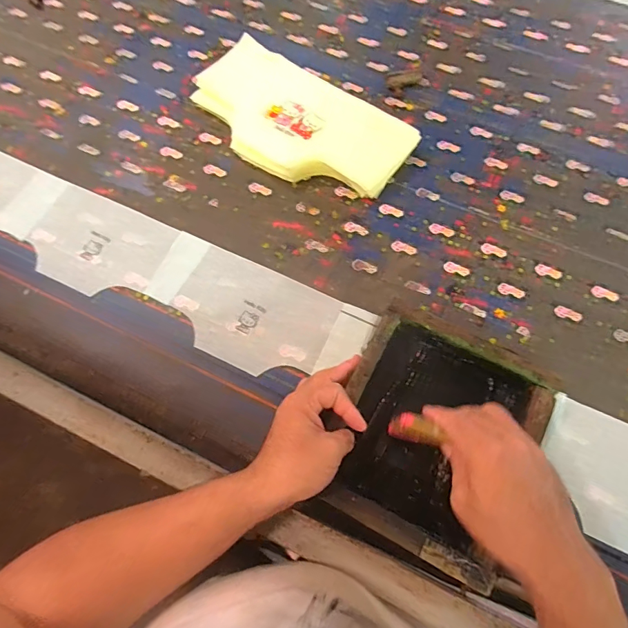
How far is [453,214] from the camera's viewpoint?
0.60 m

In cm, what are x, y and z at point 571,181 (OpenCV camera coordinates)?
(39.3, -20.3, 63.2)

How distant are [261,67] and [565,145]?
19.65 inches

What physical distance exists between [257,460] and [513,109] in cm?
67.8

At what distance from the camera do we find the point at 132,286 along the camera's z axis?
0.56 meters

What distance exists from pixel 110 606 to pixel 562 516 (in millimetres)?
371

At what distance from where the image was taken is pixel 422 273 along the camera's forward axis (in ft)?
1.85

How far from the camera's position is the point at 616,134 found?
2.202 ft

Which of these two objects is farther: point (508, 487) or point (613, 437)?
point (613, 437)

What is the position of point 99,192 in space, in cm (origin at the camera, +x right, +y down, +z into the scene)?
(-31.9, -17.9, 61.4)

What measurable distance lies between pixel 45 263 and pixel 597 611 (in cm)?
68.0

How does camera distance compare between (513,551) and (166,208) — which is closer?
(513,551)

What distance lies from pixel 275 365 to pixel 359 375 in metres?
0.11

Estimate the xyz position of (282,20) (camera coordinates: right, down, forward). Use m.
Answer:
(-0.058, -0.544, 0.767)

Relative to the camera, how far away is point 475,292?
553 millimetres

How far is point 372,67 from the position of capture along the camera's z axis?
719 millimetres

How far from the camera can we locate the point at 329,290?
549 millimetres

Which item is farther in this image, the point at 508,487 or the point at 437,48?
the point at 437,48

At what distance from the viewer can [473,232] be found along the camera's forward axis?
23.15 inches

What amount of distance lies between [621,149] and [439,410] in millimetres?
578

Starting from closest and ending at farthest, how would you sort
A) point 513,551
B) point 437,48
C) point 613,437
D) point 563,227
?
point 513,551 → point 613,437 → point 563,227 → point 437,48

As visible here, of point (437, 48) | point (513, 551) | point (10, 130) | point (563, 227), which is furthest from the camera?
point (437, 48)

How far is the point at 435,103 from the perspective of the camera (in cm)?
68.8
